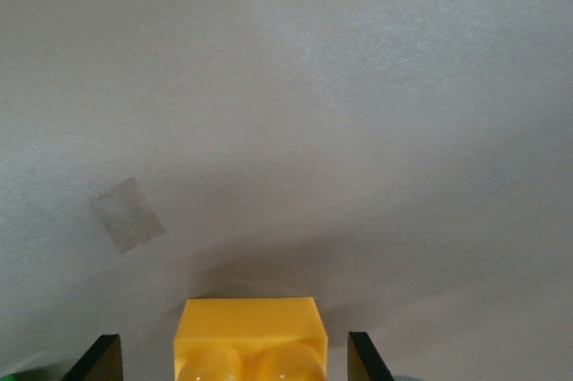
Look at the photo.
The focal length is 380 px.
Taken left-right from the claw, the yellow block is located 3 millimetres to the right.
